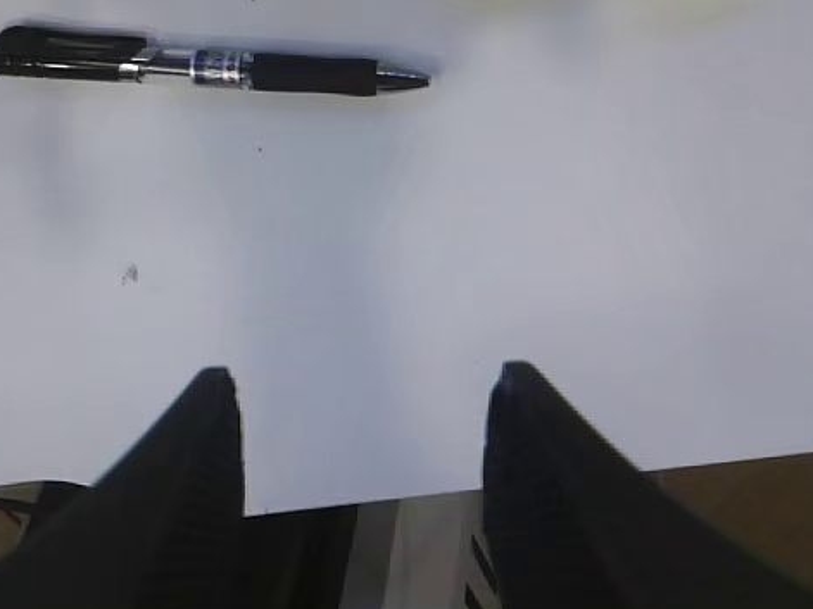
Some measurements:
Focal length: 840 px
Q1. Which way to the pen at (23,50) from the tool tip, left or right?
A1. left

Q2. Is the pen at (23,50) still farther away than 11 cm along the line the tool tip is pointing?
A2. yep

